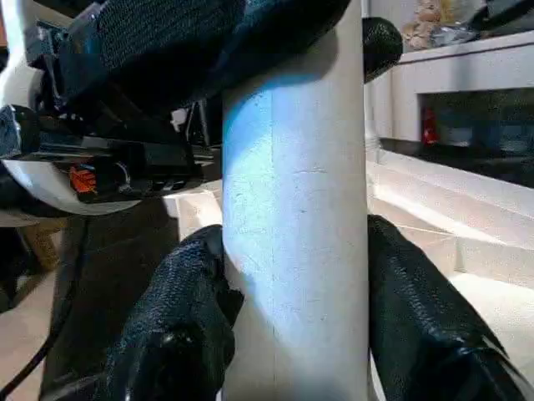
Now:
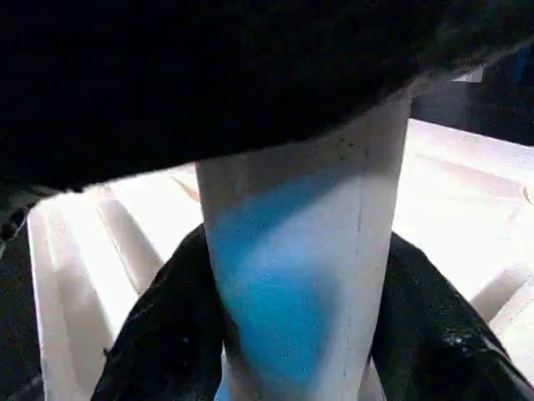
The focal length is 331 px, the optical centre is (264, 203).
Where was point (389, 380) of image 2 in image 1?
on the gripper
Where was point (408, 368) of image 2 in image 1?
on the gripper
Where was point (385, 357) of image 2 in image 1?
on the gripper
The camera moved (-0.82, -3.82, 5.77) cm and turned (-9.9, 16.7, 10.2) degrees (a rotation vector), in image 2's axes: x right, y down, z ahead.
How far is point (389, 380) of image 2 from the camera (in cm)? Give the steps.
Match in image 1: it moves with the camera, so can't triangulate
Depth by eye ≈ 7.6 cm
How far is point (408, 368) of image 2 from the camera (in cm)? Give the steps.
Match in image 1: it moves with the camera, so can't triangulate
Depth by eye ≈ 6.8 cm
